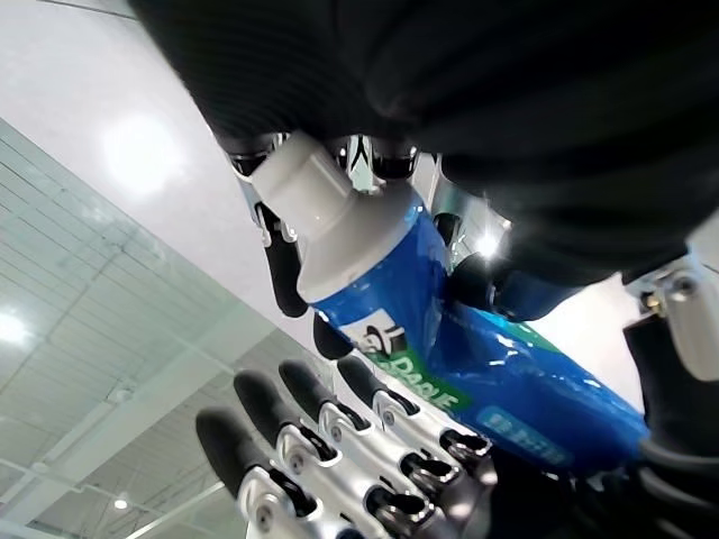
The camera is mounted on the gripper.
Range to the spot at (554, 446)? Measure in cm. The spot at (554, 446) sits about 12.3 centimeters away.
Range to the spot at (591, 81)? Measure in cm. The spot at (591, 81) sits about 4.5 centimeters away.
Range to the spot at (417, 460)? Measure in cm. The spot at (417, 460) sits about 15.6 centimeters away.
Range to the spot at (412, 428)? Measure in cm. The spot at (412, 428) sits about 16.9 centimeters away.
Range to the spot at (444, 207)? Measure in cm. The spot at (444, 207) sits about 13.6 centimeters away.
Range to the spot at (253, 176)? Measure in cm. The spot at (253, 176) sits about 9.4 centimeters away.
